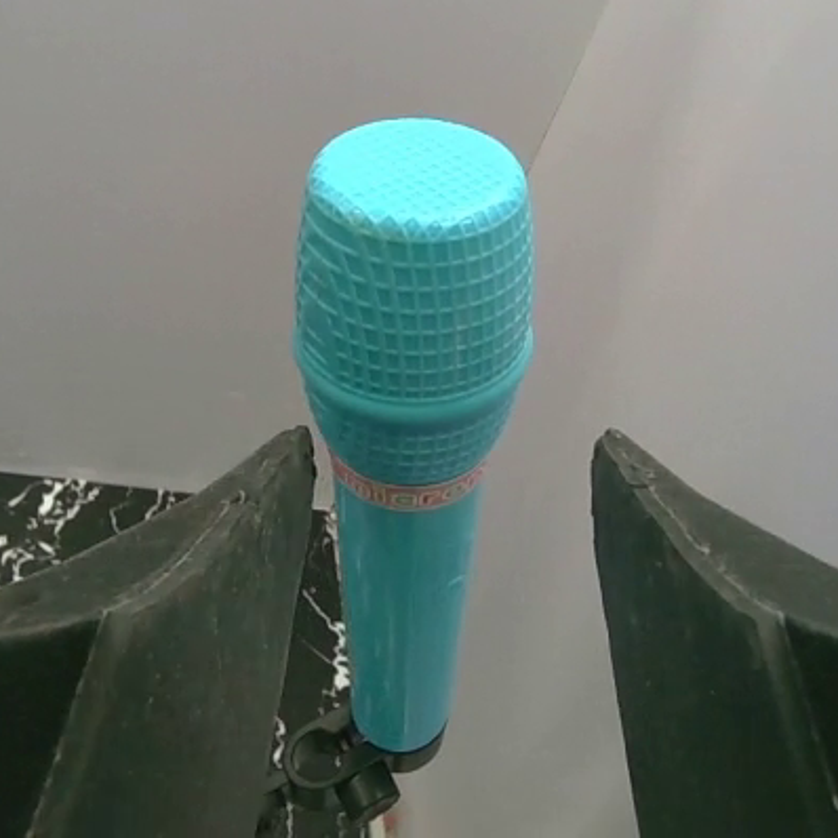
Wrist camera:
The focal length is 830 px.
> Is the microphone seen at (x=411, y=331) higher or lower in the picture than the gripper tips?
Higher
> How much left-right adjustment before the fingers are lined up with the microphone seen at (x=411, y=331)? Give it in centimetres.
Left 0.6 cm
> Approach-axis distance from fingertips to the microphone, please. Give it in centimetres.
0.6 cm
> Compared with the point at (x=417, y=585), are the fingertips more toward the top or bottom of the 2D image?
Top
